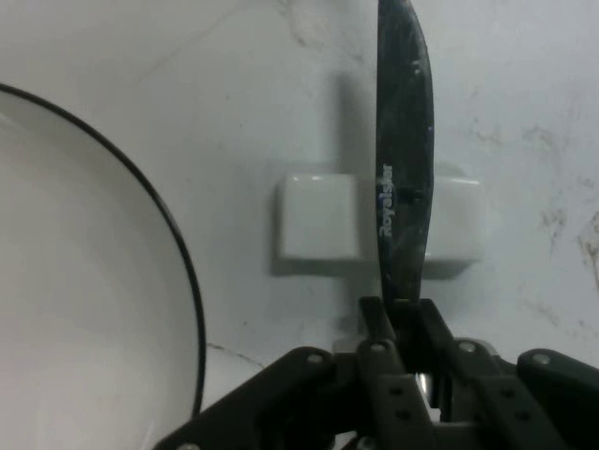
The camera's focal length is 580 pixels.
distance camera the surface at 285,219 20.1 centimeters.
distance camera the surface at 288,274 21.4 centimeters.
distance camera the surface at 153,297 20.8 centimeters.
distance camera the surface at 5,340 20.7 centimeters.
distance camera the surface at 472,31 22.0 centimeters.
